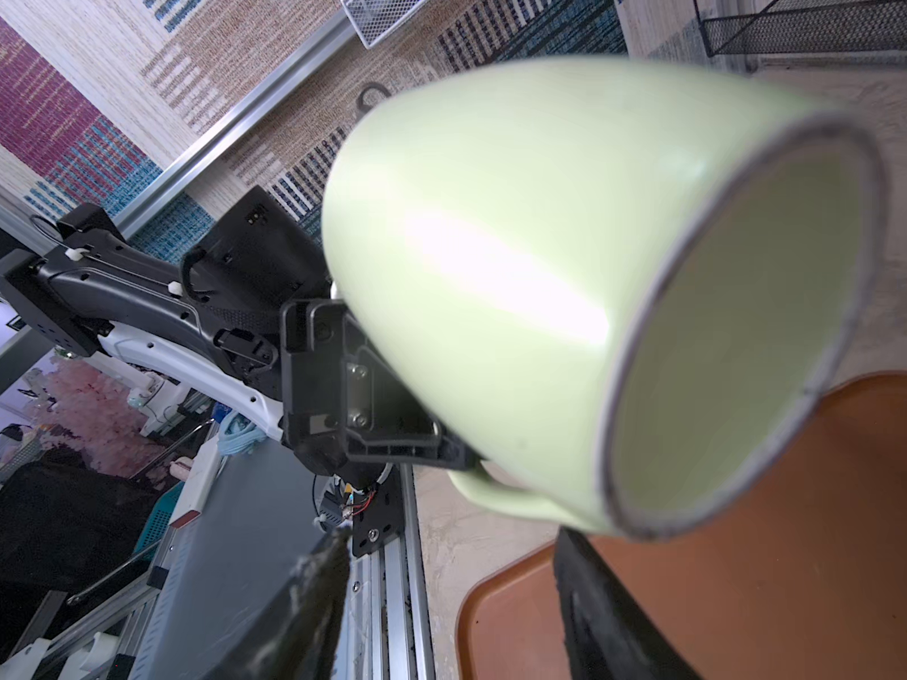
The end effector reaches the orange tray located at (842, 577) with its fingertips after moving 0.227 meters right, 0.128 meters down and 0.074 meters forward.
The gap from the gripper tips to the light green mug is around 0.080 meters.
